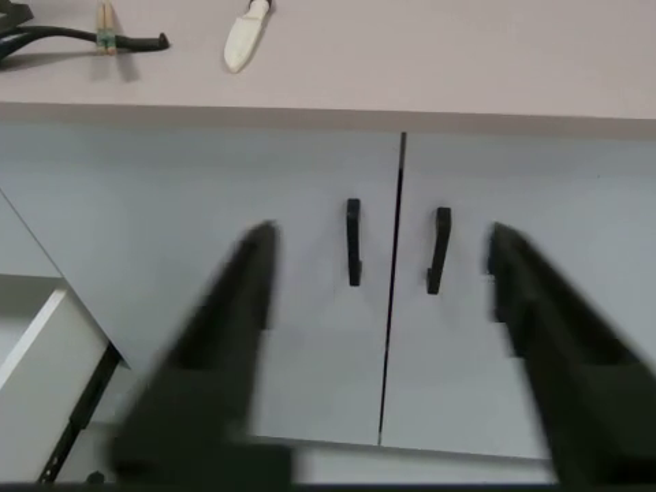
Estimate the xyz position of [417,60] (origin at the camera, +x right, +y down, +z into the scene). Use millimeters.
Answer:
(78, -161, 386)

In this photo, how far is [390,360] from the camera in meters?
0.602

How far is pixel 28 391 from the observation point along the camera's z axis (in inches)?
21.21

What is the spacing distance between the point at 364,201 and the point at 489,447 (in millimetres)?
611

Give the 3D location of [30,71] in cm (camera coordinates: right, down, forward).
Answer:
(-25.9, -15.2, 40.2)

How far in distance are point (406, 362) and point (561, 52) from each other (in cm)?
40.9

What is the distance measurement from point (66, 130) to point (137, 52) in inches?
3.95

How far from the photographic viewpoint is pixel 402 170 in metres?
0.380

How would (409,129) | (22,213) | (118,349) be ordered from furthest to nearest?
(118,349)
(22,213)
(409,129)

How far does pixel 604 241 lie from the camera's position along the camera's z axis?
40.4cm

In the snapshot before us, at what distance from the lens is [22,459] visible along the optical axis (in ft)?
1.774

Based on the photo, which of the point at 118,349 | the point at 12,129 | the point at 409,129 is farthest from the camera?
the point at 118,349

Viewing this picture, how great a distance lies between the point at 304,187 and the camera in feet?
1.312

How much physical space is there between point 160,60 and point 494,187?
1.030 feet

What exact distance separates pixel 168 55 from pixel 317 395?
1.694ft

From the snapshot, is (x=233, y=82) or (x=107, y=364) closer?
(x=233, y=82)

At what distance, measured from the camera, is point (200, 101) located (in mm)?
344

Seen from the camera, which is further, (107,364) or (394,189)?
(107,364)

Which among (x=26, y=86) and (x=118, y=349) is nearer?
(x=26, y=86)

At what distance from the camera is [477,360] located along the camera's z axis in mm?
576

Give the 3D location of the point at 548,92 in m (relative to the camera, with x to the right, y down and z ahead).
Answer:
(0.172, -0.120, 0.338)

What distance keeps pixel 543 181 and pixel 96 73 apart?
39.1 cm

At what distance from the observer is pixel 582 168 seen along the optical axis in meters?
0.351
